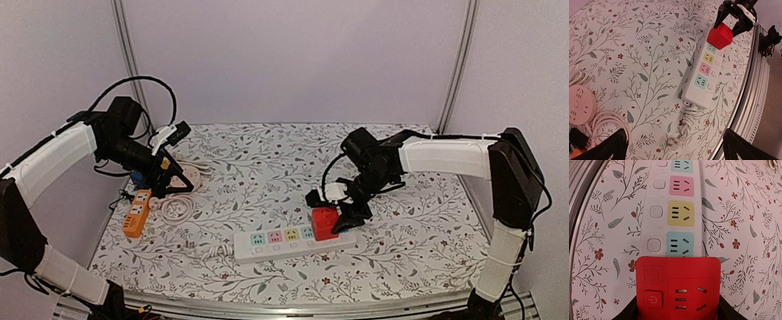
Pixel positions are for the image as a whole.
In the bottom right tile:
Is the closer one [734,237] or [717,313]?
[717,313]

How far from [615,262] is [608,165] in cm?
19.4

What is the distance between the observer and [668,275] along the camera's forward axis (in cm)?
7.1

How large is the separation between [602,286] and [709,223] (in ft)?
0.660

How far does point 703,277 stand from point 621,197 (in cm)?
17.3

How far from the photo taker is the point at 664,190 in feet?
0.468

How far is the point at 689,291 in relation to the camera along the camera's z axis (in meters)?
0.070

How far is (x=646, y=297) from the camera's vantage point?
2.66 inches

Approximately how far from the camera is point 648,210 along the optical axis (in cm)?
13.8

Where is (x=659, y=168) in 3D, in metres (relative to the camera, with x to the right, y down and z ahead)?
(-0.025, -0.107, 0.146)

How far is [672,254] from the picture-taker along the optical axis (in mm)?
134

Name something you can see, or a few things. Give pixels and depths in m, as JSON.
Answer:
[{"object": "cube", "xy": [678, 288], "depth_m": 0.070}]

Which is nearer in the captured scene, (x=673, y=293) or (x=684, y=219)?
(x=673, y=293)

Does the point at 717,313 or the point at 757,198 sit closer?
the point at 717,313

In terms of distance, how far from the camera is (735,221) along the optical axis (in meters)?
0.180

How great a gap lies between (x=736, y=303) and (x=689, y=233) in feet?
0.511

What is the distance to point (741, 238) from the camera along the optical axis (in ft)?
0.582

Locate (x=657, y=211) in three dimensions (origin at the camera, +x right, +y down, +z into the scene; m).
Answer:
(-0.023, -0.034, 0.138)
